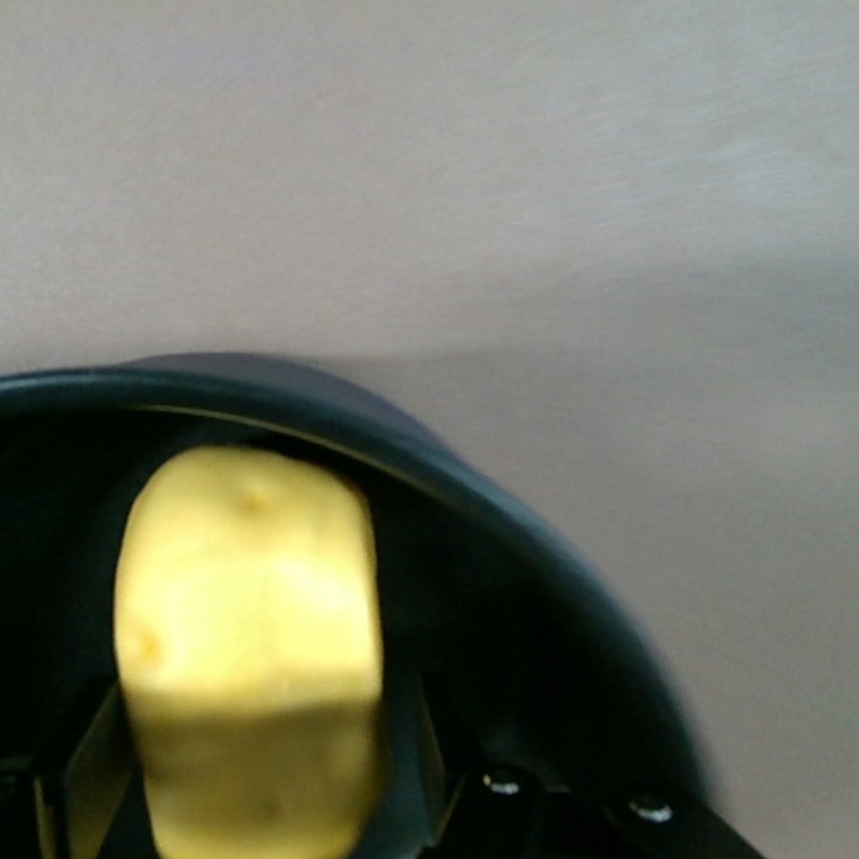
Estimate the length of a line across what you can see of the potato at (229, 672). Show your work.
Physical span ≈ 5.0 cm
Edges: (117, 680), (383, 662)
Apparent span = sqrt((383 - 117)^2 + (680 - 662)^2) = 267 px
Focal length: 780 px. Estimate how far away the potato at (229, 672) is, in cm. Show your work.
Depth = focal length * physical span / apparent span = 780 * 5.0 / 267 = 14.6 cm
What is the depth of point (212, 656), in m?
0.14
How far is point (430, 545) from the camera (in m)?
0.19
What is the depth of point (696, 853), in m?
0.10
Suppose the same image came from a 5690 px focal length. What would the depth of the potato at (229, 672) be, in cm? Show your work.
Depth = focal length * physical span / apparent span = 5690 * 5.0 / 267 = 106.6 cm
